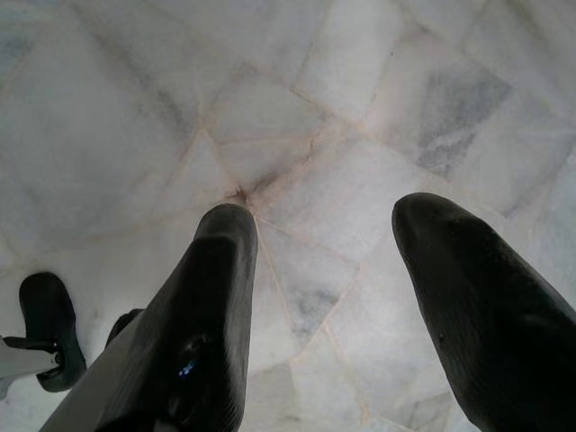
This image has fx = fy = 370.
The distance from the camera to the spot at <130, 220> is 63 centimetres.
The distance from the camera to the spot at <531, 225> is 75 centimetres.
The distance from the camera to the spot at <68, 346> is 60 centimetres.
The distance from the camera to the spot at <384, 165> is 70 centimetres.
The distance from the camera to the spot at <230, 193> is 66 centimetres.
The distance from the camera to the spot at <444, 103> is 73 centimetres.
